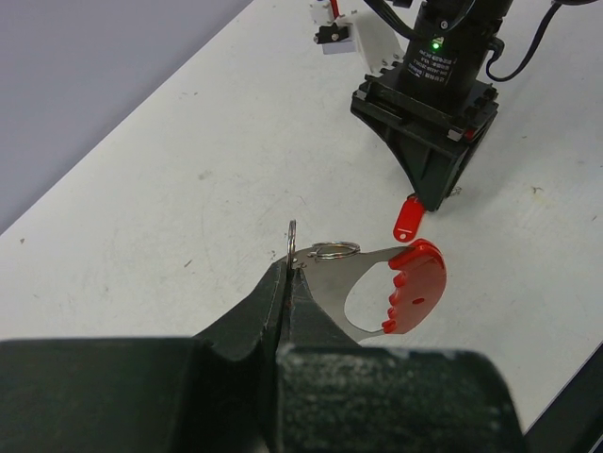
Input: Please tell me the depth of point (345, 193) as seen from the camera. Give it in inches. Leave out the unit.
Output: 16.0
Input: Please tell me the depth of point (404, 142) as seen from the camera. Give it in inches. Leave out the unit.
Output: 12.2
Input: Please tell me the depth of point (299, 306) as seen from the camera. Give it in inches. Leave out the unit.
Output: 3.9
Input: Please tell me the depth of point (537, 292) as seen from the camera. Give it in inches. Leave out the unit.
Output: 11.7
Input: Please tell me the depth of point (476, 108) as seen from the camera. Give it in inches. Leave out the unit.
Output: 10.8
